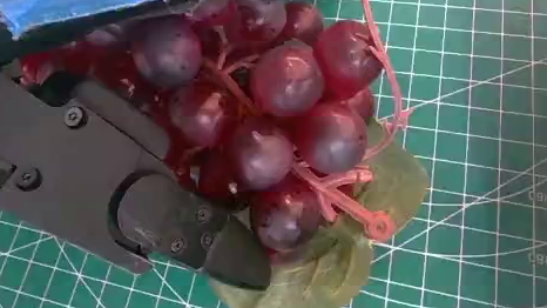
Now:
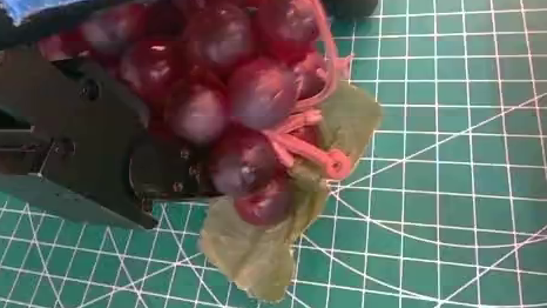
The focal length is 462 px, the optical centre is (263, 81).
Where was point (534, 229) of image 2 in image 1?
[482, 193]
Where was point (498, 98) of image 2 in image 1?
[468, 72]
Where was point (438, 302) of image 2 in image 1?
[391, 249]
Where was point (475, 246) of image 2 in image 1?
[429, 203]
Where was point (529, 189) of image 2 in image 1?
[483, 158]
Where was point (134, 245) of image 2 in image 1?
hidden
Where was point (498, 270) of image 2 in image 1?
[445, 226]
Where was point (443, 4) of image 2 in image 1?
out of view
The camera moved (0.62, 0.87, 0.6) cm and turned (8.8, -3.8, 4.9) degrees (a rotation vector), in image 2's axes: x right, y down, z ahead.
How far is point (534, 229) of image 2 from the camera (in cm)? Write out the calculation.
In image 1: (482, 193)
Lens distortion: small
With the camera's turn undone = (482, 193) rotated by (-8.8, 3.8, -4.9) degrees = (546, 255)
Shift in y = 255 - 229 = 26 px
Pixels from centre = 255 - 81 = 174 px
Depth = (focal length × move down - pixels from centre × move ahead) / shift = (462 × 0.87 - 174 × 0.6) / 26 = (401.94 - 104.4) / 26 = 297.54 / 26 = 11.4 cm
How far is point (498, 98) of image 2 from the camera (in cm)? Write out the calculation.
In image 1: (468, 72)
Lens distortion: small
With the camera's turn undone = (468, 72) rotated by (-8.8, 3.8, -4.9) degrees = (509, 125)
Shift in y = 125 - 98 = 27 px
Pixels from centre = 125 - 81 = 44 px
Depth = (focal length × move down - pixels from centre × move ahead) / shift = (462 × 0.87 - 44 × 0.6) / 27 = (401.94 - 26.4) / 27 = 375.54 / 27 = 13.9 cm
